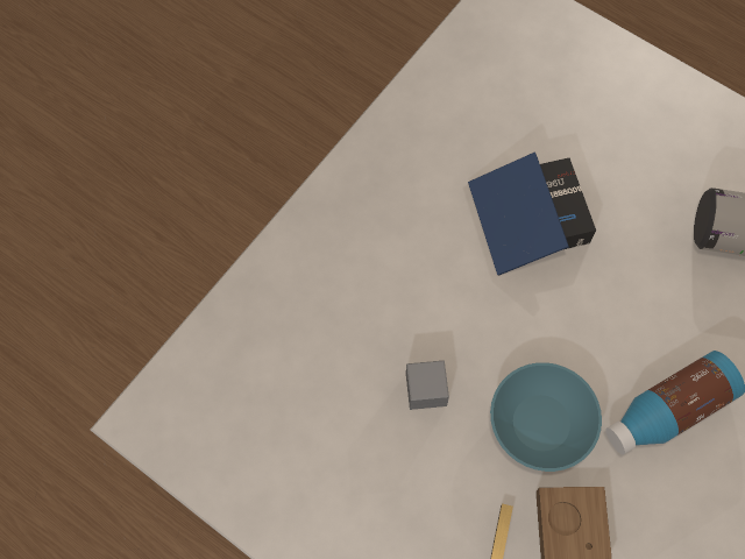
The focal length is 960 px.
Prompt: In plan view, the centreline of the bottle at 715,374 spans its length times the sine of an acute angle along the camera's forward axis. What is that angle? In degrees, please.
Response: 30°.

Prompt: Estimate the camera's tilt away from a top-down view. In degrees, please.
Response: 22°.

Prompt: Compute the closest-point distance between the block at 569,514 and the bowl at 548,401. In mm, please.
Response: 16 mm.

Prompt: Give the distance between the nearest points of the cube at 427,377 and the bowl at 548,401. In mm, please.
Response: 42 mm.

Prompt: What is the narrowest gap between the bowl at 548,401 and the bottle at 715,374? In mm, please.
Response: 7 mm.

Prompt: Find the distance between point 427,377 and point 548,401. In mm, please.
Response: 130 mm.

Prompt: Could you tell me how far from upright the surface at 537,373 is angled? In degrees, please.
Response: 31°.

